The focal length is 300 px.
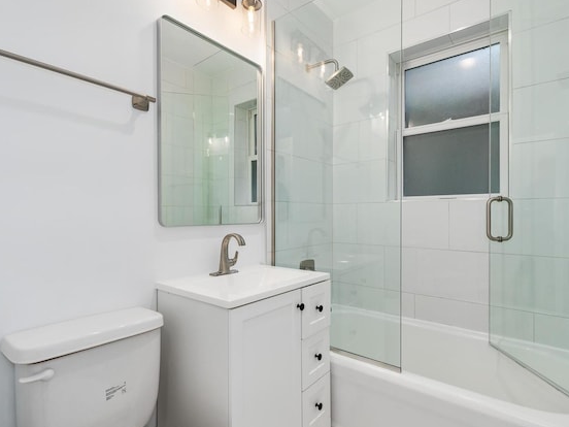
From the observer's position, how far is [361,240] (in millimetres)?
1729

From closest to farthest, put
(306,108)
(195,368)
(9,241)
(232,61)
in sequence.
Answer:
(9,241), (195,368), (232,61), (306,108)

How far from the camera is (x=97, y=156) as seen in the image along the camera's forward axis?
1077mm

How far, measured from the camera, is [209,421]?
40.0 inches

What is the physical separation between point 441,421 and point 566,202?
1.14 meters

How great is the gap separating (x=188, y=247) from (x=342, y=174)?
1.01 metres

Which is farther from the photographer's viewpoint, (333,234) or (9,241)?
(333,234)

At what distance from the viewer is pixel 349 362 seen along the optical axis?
1.39m

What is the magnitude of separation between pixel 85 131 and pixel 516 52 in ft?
6.84

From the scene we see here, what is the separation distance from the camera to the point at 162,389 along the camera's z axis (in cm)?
120

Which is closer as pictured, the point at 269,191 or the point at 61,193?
the point at 61,193

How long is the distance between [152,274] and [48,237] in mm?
377

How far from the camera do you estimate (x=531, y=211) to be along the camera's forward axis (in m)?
1.51

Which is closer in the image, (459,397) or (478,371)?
(459,397)

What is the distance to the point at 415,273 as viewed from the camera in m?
2.02

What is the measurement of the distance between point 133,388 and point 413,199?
1.87 meters

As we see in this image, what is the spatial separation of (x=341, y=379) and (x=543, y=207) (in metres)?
1.29

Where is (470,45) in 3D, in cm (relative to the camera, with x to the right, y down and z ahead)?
(121, -109, 196)

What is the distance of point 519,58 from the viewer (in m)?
1.60

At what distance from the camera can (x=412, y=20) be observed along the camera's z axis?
2.03 metres

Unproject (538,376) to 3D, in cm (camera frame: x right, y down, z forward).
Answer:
(118, 76, 136)

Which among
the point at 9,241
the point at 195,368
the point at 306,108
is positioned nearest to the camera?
the point at 9,241

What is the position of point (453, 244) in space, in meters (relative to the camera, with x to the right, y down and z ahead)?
(1.07, 0.20, 1.88)
